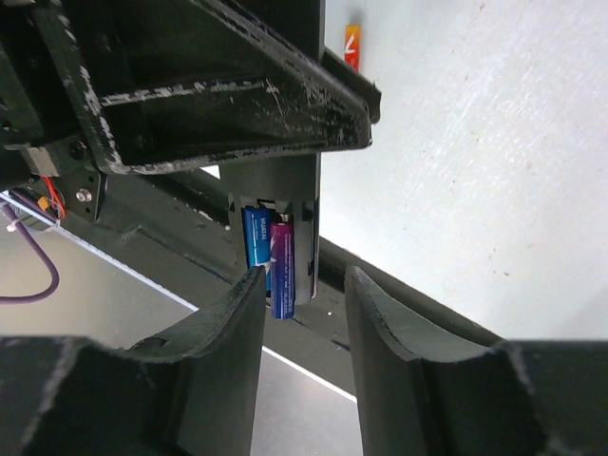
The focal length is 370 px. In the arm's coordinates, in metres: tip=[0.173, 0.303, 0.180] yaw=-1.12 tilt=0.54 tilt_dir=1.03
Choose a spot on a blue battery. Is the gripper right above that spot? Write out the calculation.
Blue battery: pixel (256, 218)
Going straight down, the gripper lands at: (311, 262)
Error right in the image ≈ -0.021 m
Error up in the image ≈ 0.021 m
Image right, in the arm's axes = (cos(yaw), sin(yaw)) = (cos(-1.12), sin(-1.12)) = (0.436, -0.900)
Image up, in the arm's axes = (-sin(yaw), cos(yaw)) = (0.900, 0.436)
Move = error right · image right + error up · image up = -0.021 · (0.436, -0.900) + 0.021 · (0.900, 0.436) = (0.010, 0.028) m
Goal = tip + move = (0.173, 0.303) + (0.010, 0.028) = (0.183, 0.331) m
Length of the move = √(0.010² + 0.028²) = 0.030 m
Lined up (within 0.02 m)? 0.030 ≥ 0.02, so no
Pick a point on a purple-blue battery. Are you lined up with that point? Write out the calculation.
Purple-blue battery: pixel (281, 232)
Going straight down, the gripper lands at: (311, 262)
Error right in the image ≈ -0.011 m
Error up in the image ≈ 0.016 m
Image right, in the arm's axes = (cos(yaw), sin(yaw)) = (cos(-1.12), sin(-1.12)) = (0.436, -0.900)
Image up, in the arm's axes = (-sin(yaw), cos(yaw)) = (0.900, 0.436)
Move = error right · image right + error up · image up = -0.011 · (0.436, -0.900) + 0.016 · (0.900, 0.436) = (0.010, 0.017) m
Goal = tip + move = (0.173, 0.303) + (0.010, 0.017) = (0.183, 0.320) m
Length of the move = √(0.010² + 0.017²) = 0.01972 m
Lined up (within 0.02 m)? 0.01972 < 0.02, so yes
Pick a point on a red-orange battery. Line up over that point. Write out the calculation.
Red-orange battery: pixel (353, 30)
Going straight down, the gripper lands at: (311, 262)
Error right in the image ≈ -0.016 m, after correcting for the viewing angle (in raw pixels, the point is right of the landing spot)
Error up in the image ≈ 0.093 m
Image right, in the arm's axes = (cos(yaw), sin(yaw)) = (cos(-1.12), sin(-1.12)) = (0.436, -0.900)
Image up, in the arm's axes = (-sin(yaw), cos(yaw)) = (0.900, 0.436)
Move = error right · image right + error up · image up = -0.016 · (0.436, -0.900) + 0.093 · (0.900, 0.436) = (0.077, 0.055) m
Goal = tip + move = (0.173, 0.303) + (0.077, 0.055) = (0.250, 0.358) m
Length of the move = √(0.077² + 0.055²) = 0.095 m
Lined up before the move (within 0.02 m)? 0.095 ≥ 0.02, so no
